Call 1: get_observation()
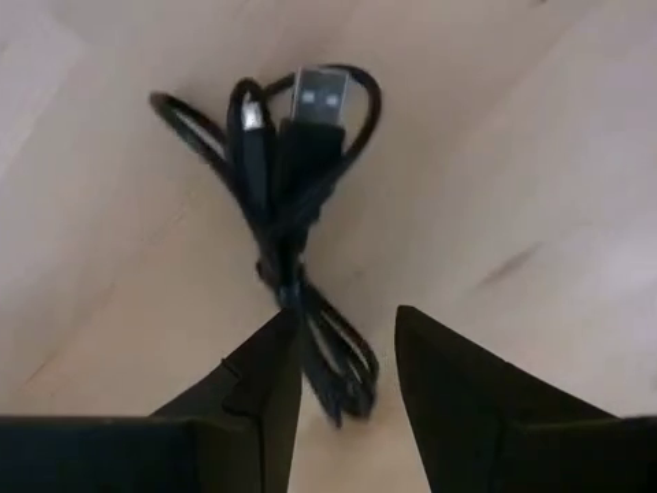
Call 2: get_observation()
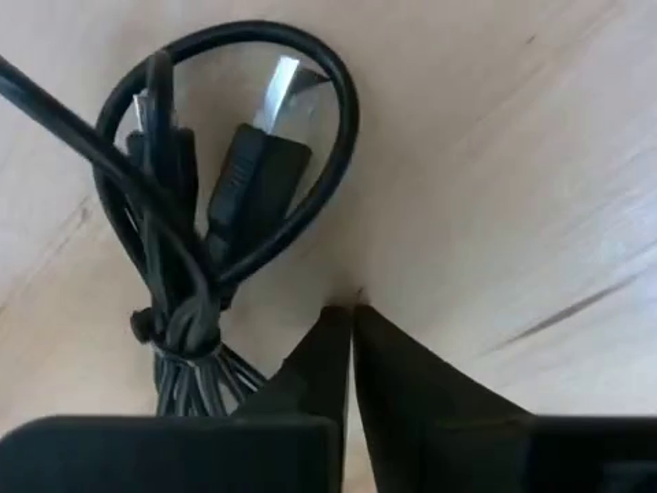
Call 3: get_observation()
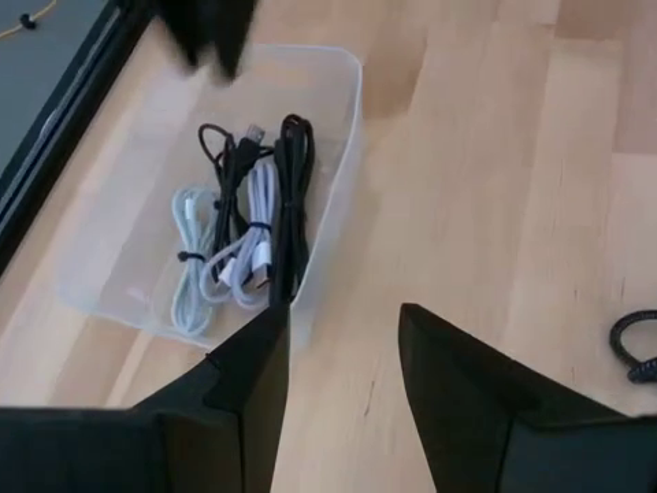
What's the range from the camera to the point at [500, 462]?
6.4 centimetres.
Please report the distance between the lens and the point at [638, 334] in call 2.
10.8 centimetres.
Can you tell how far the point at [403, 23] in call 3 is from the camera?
40.4 centimetres.
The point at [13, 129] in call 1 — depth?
12.5 centimetres.
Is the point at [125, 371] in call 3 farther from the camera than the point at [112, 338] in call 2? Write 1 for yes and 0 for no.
1
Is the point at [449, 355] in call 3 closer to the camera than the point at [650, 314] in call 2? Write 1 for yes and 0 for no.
1
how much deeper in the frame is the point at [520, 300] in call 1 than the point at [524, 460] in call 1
11.4 centimetres.
